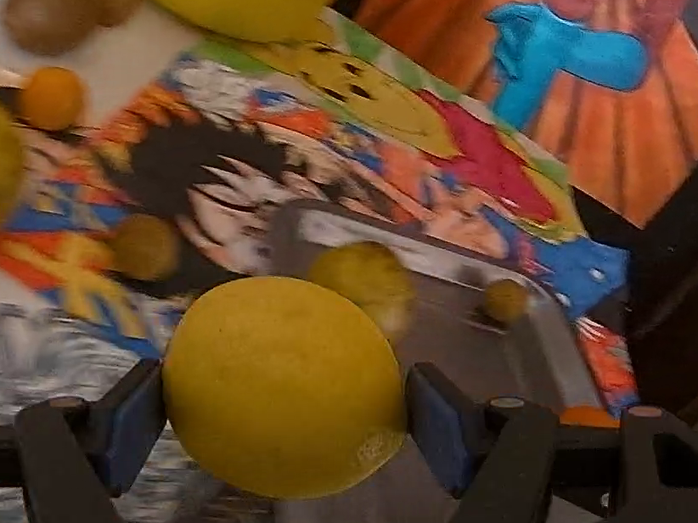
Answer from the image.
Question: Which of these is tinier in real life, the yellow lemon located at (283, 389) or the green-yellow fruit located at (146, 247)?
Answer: green-yellow fruit

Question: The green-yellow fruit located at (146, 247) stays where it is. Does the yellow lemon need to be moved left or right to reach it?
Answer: left

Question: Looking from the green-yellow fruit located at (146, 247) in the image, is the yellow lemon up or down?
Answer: down

